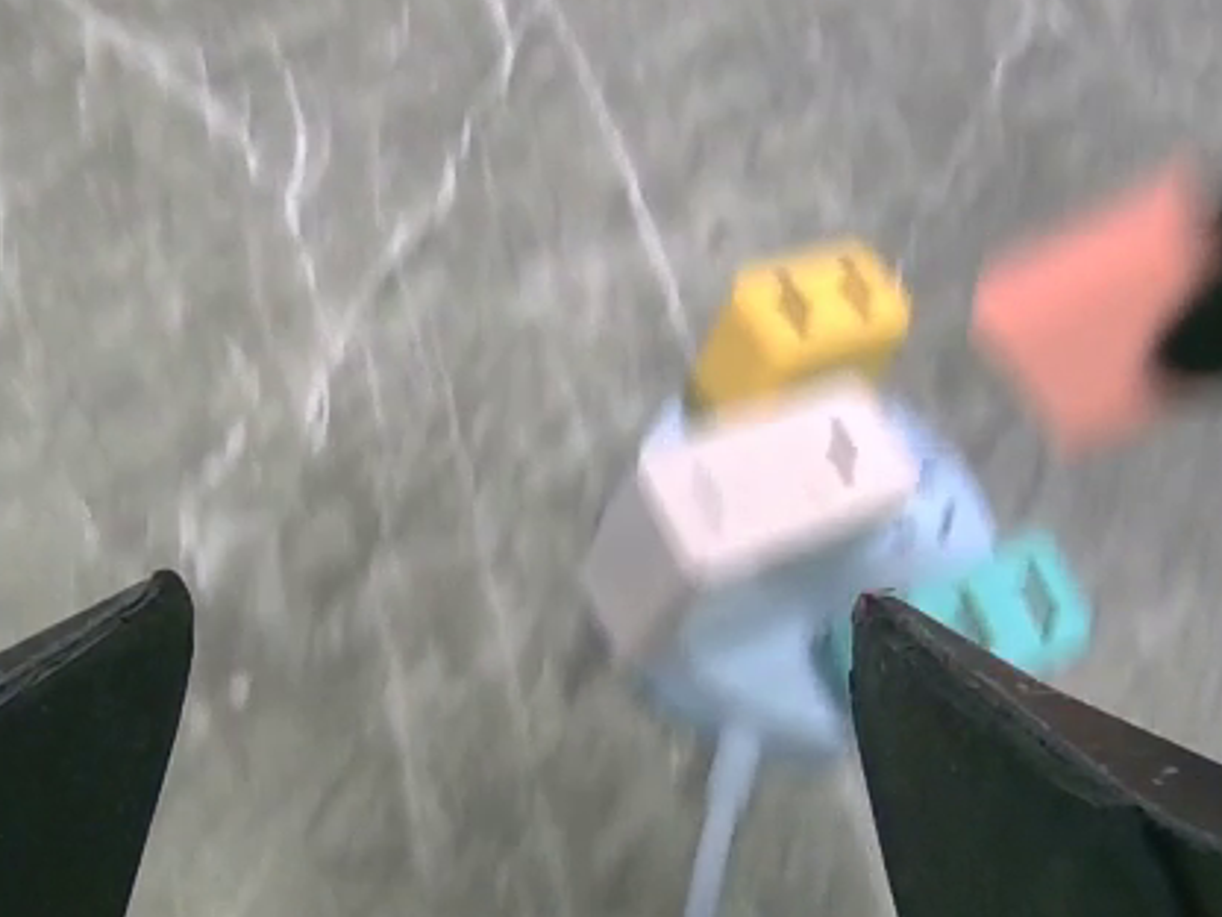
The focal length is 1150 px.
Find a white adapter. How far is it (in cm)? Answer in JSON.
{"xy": [765, 486], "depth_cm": 22.0}
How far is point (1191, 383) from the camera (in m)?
0.215
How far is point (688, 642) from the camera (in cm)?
25.0
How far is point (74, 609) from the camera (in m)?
0.263
